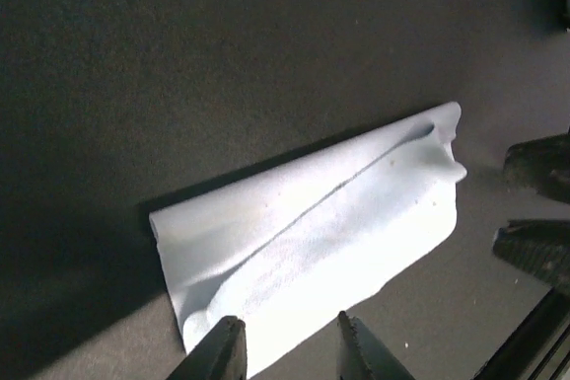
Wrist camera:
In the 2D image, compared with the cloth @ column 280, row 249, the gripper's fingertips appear lower.
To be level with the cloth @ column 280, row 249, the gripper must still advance 4 centimeters.
